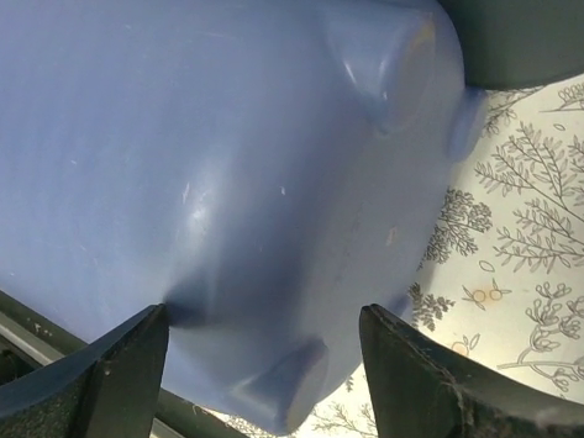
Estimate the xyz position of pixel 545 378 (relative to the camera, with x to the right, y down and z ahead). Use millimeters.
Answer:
(135, 85, 259)

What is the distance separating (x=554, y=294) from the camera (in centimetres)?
26.2

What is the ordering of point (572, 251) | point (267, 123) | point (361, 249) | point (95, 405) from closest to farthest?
point (95, 405)
point (267, 123)
point (361, 249)
point (572, 251)

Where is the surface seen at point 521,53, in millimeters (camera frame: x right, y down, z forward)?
(118, -85, 259)

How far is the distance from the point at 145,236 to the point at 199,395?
2.19 inches

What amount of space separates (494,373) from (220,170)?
82mm

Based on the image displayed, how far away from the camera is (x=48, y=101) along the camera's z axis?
17.2 cm

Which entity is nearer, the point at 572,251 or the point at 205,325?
the point at 205,325

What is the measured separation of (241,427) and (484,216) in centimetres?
23.1

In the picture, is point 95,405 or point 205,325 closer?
point 95,405

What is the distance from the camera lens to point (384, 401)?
0.391 ft

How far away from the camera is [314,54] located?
138mm

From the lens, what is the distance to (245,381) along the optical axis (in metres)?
0.14

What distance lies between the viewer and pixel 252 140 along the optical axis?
0.432 ft

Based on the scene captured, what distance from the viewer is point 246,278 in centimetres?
13.4

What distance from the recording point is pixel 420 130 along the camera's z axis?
17.6 cm

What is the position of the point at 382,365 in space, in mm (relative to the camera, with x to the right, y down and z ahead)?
(23, 38, 122)

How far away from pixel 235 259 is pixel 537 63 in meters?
0.21

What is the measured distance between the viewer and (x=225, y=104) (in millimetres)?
135

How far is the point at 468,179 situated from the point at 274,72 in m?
0.19

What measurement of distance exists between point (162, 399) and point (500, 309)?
0.961ft

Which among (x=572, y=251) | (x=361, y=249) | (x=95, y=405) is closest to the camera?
(x=95, y=405)

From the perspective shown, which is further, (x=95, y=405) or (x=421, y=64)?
(x=421, y=64)
